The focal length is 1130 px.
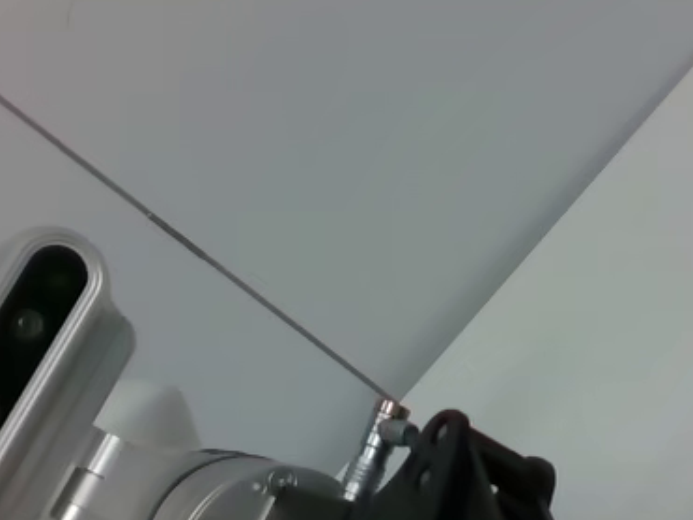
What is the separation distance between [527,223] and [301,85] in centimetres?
18.5

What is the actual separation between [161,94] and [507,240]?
0.250 metres

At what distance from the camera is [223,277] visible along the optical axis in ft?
2.391

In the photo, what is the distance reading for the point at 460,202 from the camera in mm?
755

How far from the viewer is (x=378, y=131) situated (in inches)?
28.55

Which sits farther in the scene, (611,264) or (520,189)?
(520,189)

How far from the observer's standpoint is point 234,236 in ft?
2.365

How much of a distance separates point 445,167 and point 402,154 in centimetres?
3.2

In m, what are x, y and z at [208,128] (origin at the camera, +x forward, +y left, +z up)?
(0.696, 0.083, 0.079)

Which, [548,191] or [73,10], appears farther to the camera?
[548,191]

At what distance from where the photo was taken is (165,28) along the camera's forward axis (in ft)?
2.208

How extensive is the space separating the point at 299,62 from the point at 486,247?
0.593 feet

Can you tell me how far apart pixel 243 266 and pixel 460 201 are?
15.0cm

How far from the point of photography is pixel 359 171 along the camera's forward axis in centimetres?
72.9

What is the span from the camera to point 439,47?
28.31 inches

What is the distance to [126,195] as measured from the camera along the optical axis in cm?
69.5

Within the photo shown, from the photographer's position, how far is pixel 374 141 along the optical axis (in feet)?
2.382

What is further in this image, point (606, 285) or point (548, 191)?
point (548, 191)

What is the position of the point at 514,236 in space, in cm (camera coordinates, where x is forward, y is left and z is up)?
(77.1, -11.5, 1.6)

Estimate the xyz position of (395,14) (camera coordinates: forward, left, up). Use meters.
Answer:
(0.705, -0.030, 0.151)

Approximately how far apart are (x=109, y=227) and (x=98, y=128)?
2.38 inches
